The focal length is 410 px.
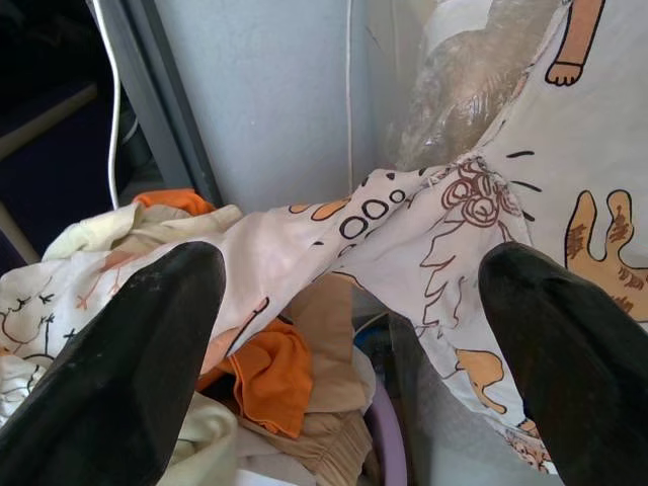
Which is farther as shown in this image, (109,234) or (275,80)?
(275,80)

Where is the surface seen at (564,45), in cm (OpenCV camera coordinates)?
(11.1, -9.3, 19.3)

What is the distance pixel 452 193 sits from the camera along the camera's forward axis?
191mm

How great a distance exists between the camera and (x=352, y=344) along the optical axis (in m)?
0.35

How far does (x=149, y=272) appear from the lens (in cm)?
8.0

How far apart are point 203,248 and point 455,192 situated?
132 millimetres

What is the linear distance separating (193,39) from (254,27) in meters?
0.10

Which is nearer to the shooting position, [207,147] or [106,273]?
[106,273]

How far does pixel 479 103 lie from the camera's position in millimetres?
217

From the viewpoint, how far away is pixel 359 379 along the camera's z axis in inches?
13.01

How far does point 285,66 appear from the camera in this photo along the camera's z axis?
720mm

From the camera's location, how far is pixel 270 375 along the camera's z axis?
28.8 cm

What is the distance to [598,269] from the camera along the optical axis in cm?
21.6

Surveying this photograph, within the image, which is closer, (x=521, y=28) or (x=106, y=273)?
(x=521, y=28)

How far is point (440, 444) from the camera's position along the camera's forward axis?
0.39 meters

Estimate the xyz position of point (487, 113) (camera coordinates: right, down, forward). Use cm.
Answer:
(8.5, -6.9, 21.9)

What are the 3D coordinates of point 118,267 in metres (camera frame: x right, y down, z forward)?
(-0.128, 0.016, 0.250)

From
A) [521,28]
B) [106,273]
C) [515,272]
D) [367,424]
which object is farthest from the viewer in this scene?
[367,424]

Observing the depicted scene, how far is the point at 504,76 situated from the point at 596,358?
18.4 centimetres

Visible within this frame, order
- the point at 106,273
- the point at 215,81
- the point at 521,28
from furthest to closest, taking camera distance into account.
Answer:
the point at 215,81, the point at 106,273, the point at 521,28

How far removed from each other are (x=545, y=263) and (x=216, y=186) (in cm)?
80.1

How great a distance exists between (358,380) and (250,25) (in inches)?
23.89

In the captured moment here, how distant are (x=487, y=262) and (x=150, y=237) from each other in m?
0.24
